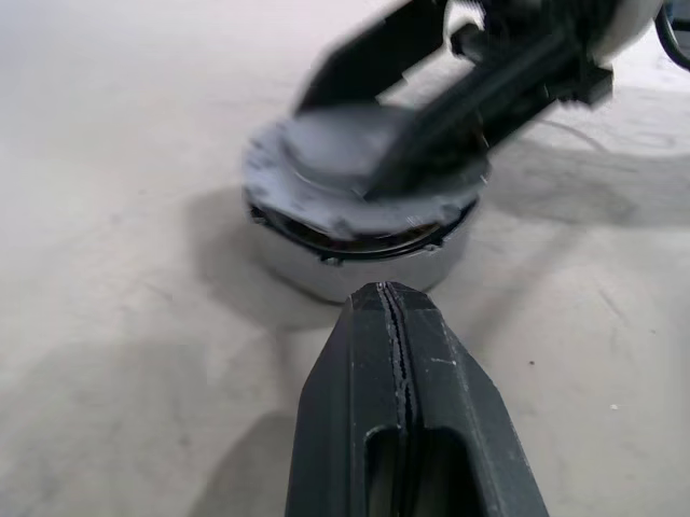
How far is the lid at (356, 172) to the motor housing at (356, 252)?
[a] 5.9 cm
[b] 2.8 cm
b
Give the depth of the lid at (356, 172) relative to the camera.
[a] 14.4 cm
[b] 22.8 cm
a
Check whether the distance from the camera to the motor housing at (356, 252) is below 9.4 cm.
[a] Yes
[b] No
b
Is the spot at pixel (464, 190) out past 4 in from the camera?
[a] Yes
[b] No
a
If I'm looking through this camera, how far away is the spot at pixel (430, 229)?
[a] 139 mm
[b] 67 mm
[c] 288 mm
a
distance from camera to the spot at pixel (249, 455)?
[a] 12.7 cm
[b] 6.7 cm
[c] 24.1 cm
a
